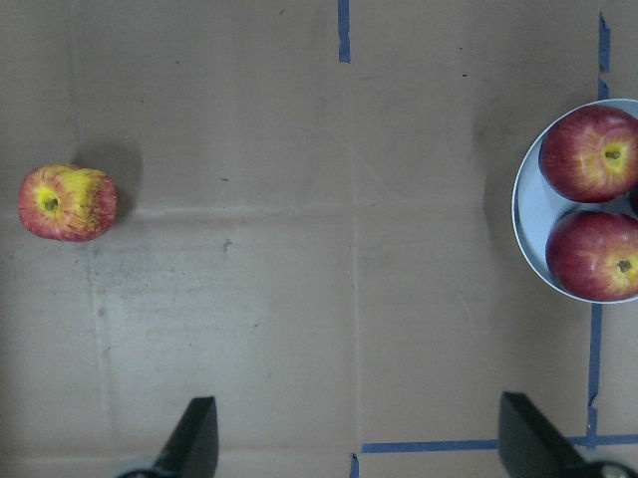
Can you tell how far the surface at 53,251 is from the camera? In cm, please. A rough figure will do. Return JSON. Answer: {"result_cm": 44}
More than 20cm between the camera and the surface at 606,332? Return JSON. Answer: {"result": true}
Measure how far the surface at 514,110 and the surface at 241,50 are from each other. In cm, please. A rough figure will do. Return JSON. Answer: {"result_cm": 25}
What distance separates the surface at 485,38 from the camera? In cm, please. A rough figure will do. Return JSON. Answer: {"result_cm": 41}
